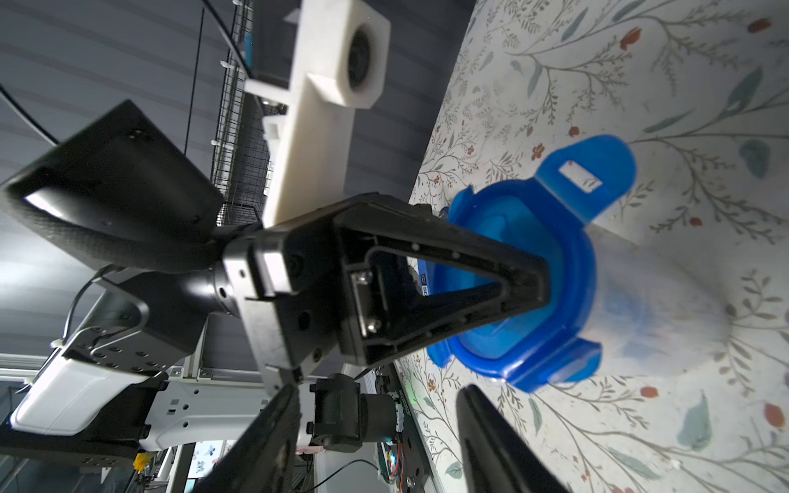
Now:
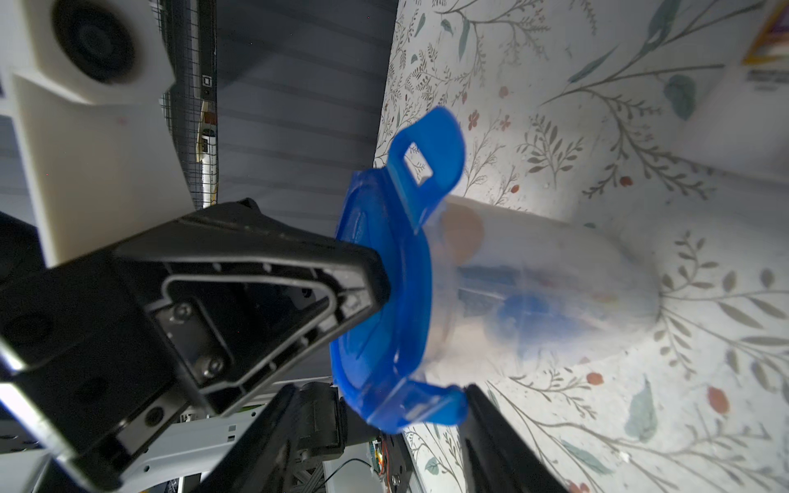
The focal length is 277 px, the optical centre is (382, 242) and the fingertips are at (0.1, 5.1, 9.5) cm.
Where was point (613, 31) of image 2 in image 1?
[693, 95]
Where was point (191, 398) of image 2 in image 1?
[346, 347]
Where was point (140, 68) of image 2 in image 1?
[367, 82]
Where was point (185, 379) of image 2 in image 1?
[352, 330]
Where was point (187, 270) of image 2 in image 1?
[389, 244]
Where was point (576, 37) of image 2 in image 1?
[655, 95]
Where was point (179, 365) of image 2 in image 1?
[352, 317]
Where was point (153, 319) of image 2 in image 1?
[347, 276]
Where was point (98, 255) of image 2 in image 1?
[323, 220]
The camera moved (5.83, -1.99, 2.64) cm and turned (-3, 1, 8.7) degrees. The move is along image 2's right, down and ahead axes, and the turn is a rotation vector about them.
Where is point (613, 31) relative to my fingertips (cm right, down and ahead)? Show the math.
Same point in image 1: (693, 95)
Lens distortion: small
With the camera's turn undone = (693, 95) rotated by (3, -1, -8.7) degrees = (666, 33)
Parallax in x = 666 − 613 = 53 px
Pixels from centre = 666 − 382 = 284 px
Depth = (focal length × move right − pixels from centre × move ahead) / parallax = (277 × 5.83 − 284 × 2.64) / 53 = (1614.91 − 749.76) / 53 = 865.15 / 53 = 16.3 cm
Right of the camera ≈ 13.7 cm
Down from the camera ≈ -11.6 cm
From the fingertips = (right, down, depth) − fingertips = (13.7, -11.6, 16.3) − (0.1, 5.1, 9.5) = (13.6, -16.7, 6.8) cm
Between the fingers? no
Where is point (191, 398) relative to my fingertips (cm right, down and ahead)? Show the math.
Same point in image 1: (346, 347)
Lens distortion: small
With the camera's turn undone = (346, 347) rotated by (3, -1, -8.7) degrees = (357, 335)
Parallax in x = 357 − 191 = 166 px
Pixels from centre = 357 − 382 = -25 px
Depth = (focal length × move right − pixels from centre × move ahead) / parallax = (277 × 5.83 − (-25) × 2.64) / 166 = (1614.91 − (-66)) / 166 = 1680.91 / 166 = 10.1 cm
Right of the camera ≈ -7.0 cm
Down from the camera ≈ 5.3 cm
From the fingertips = (right, down, depth) − fingertips = (-7.0, 5.3, 10.1) − (0.1, 5.1, 9.5) = (-7.1, 0.2, 0.6) cm
Between the fingers? no
